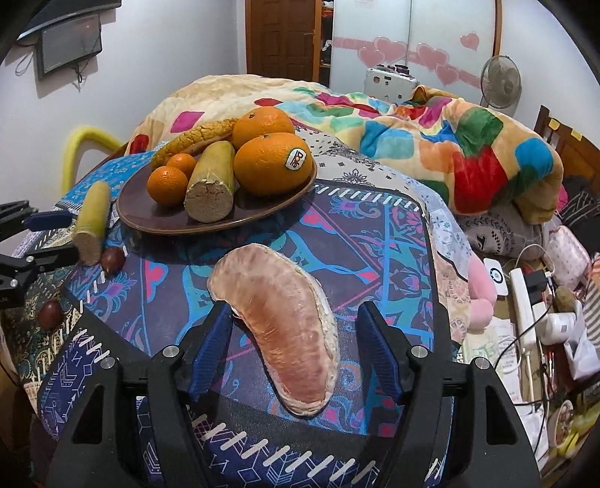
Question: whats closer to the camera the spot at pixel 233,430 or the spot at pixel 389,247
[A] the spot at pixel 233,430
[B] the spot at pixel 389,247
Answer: [A] the spot at pixel 233,430

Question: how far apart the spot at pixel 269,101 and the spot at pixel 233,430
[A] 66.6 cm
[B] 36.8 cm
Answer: [A] 66.6 cm

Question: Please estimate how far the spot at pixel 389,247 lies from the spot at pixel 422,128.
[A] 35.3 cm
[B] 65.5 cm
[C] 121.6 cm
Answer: [B] 65.5 cm

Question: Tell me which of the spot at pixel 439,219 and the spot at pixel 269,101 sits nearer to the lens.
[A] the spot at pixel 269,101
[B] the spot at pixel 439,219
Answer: [B] the spot at pixel 439,219

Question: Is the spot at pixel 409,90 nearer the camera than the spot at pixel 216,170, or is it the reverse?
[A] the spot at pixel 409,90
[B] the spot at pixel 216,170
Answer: [B] the spot at pixel 216,170

